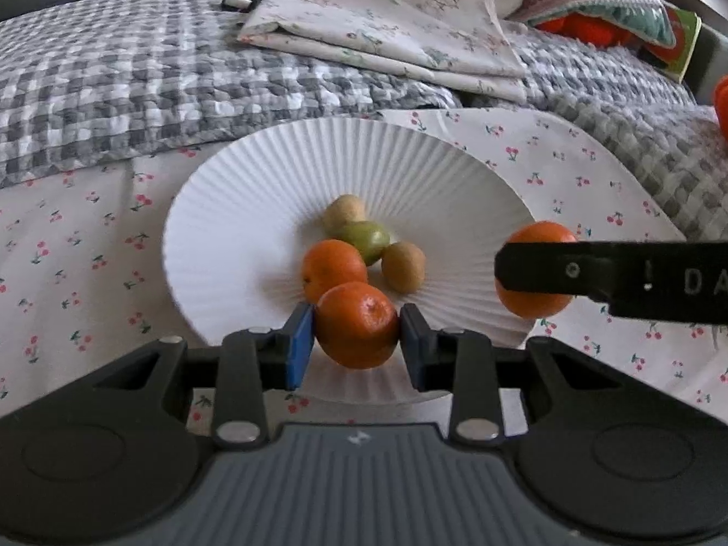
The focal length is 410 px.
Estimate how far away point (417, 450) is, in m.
0.056
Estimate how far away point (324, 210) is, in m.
0.266
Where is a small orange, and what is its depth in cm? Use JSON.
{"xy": [355, 318], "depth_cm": 13.5}
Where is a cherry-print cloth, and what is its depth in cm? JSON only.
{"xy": [46, 282], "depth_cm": 20.3}
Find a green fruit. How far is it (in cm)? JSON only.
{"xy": [367, 237], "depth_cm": 22.7}
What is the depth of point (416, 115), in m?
0.343
